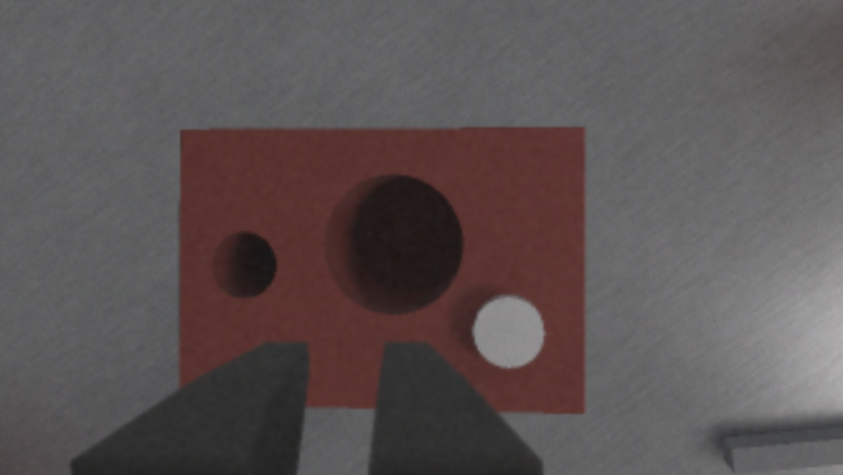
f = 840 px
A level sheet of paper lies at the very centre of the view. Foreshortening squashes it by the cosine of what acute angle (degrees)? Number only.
6
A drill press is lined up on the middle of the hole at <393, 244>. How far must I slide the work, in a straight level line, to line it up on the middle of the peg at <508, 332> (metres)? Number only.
0.04
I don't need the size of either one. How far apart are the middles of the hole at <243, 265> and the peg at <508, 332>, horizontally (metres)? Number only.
0.08
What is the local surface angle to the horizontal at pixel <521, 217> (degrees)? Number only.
0
